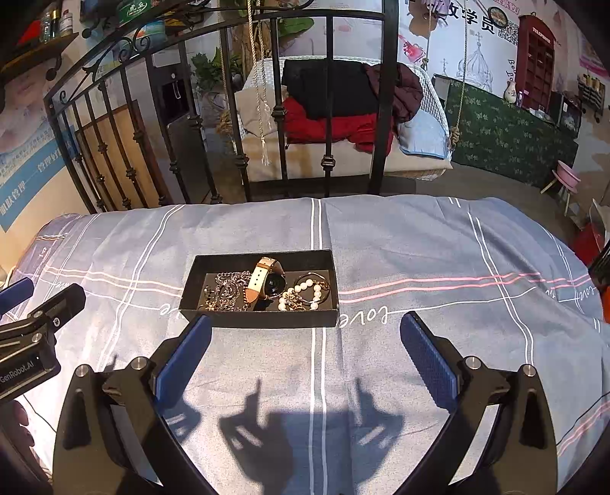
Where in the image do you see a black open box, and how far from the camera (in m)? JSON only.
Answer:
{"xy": [263, 321], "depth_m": 0.267}

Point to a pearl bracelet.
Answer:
[303, 295]

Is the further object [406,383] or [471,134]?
[471,134]

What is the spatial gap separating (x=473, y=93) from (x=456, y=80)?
0.587 ft

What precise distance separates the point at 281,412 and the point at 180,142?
1.228 meters

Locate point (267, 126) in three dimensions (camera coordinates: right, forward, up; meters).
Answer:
(-0.193, 1.104, 0.629)

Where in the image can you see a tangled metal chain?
(225,291)

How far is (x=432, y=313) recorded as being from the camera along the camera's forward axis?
261 millimetres

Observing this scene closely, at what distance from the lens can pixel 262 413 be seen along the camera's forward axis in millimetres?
203

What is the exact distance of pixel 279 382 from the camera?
230 mm

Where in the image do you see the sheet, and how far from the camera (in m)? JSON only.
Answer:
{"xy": [439, 259], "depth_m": 0.326}

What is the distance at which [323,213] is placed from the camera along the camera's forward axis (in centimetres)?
41.5

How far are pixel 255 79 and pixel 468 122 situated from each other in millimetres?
1649

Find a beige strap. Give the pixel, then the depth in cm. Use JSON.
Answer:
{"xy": [257, 278], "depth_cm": 27.3}

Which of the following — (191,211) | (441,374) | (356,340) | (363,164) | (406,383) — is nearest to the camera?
(441,374)

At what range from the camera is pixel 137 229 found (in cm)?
41.1

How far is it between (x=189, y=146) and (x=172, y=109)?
0.242 m

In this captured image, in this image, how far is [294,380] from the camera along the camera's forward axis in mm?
232

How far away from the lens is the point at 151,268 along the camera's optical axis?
34.3 centimetres

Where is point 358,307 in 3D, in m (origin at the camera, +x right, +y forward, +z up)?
(0.069, 0.289, -0.079)

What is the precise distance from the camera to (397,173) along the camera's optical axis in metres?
1.010

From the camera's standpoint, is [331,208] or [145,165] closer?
[331,208]
